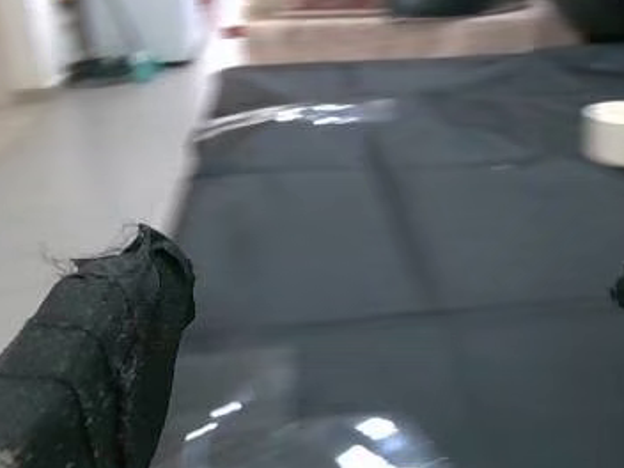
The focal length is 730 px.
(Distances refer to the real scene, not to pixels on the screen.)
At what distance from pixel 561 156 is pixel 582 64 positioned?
0.304 metres

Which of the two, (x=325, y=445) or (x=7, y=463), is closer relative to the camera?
(x=7, y=463)

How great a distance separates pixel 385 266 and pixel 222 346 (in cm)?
10.5

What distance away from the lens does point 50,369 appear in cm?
7.1

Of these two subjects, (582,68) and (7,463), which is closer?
(7,463)

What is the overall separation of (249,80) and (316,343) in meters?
0.500

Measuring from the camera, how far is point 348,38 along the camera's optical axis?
114.8 cm

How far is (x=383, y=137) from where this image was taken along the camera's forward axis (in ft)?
1.931

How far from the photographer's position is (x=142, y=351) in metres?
0.086

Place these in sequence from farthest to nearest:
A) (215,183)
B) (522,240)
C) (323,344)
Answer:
(215,183)
(522,240)
(323,344)

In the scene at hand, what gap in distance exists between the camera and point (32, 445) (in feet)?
0.210

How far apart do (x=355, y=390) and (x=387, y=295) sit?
0.252ft

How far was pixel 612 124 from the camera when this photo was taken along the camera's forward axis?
50.5 cm

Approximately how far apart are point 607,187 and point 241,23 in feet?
2.628

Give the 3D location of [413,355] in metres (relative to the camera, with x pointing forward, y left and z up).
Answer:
(0.326, -0.046, -0.054)

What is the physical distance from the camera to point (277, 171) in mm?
533

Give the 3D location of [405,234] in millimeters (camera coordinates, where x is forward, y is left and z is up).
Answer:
(431, -56, 0)

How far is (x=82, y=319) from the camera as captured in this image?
0.255 feet

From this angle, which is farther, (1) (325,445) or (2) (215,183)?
(2) (215,183)

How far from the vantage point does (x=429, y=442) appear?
0.277 meters

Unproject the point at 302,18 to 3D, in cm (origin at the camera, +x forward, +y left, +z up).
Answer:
(116.5, 1.5, 35.6)

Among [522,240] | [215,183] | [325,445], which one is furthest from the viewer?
[215,183]
